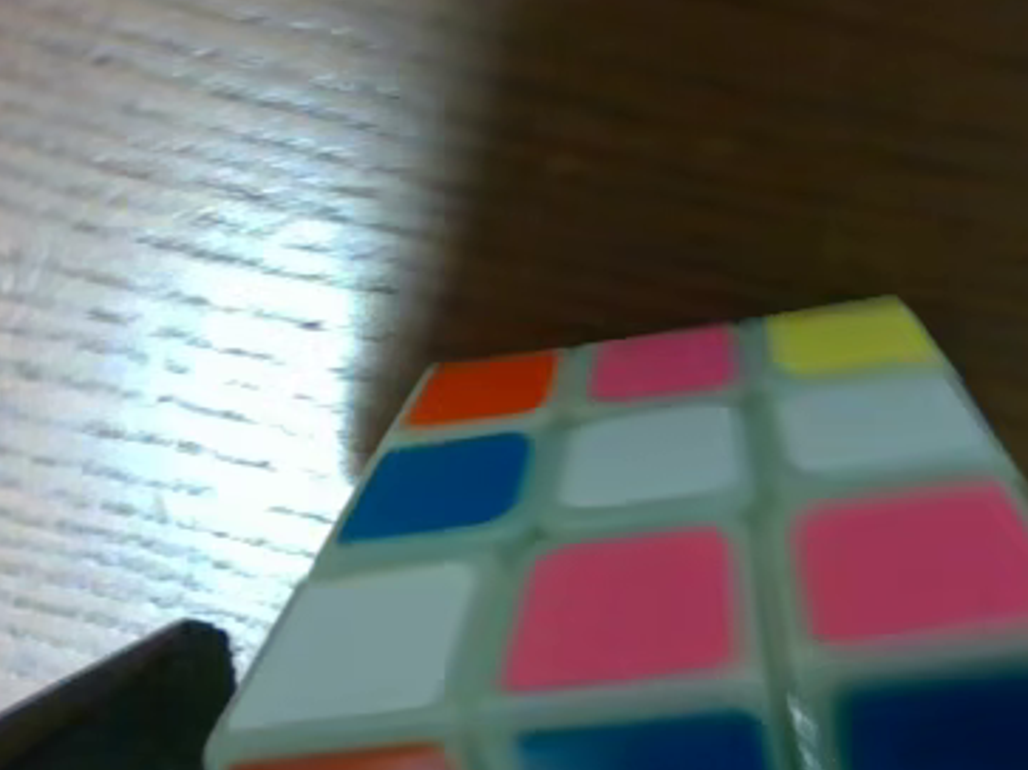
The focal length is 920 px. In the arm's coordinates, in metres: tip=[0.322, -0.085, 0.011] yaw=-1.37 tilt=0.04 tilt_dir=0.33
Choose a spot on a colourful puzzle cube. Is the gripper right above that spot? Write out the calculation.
Colourful puzzle cube: pixel (686, 646)
Spot straight below the gripper: (618, 566)
Offset right in the picture ≈ 0.005 m
Offset up in the picture ≈ 0.029 m, ignoring height (the point only appears below the landing spot because of the viewpoint)
Picture right, in the arm's axes = (cos(yaw), sin(yaw)) = (cos(-1.37), sin(-1.37)) = (0.199, -0.980)
Picture up, in the arm's axes = (-sin(yaw), cos(yaw)) = (0.980, 0.199)
Move = offset right · picture right + offset up · picture up = 0.005 · (0.199, -0.980) + 0.029 · (0.980, 0.199) = (0.029, 0.001) m
New position = tip + move = (0.322, -0.085) + (0.029, 0.001) = (0.351, -0.084) m
Length of the move = √(0.029² + 0.001²) = 0.029 m
Lined up (within 0.02 m)? 0.029 ≥ 0.02, so no
